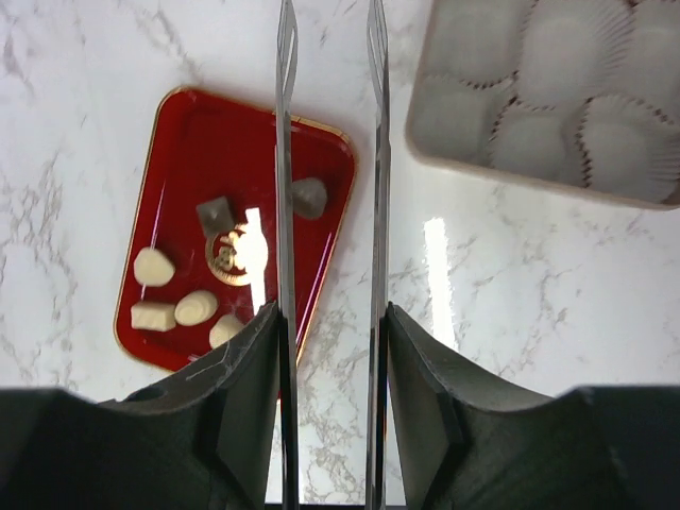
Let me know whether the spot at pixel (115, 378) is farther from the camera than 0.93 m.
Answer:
nope
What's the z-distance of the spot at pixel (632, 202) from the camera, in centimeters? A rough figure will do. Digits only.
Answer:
25
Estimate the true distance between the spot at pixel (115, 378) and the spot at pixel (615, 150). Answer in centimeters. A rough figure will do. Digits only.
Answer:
46
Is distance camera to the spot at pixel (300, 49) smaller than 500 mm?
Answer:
yep
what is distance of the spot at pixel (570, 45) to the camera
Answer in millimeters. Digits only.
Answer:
272
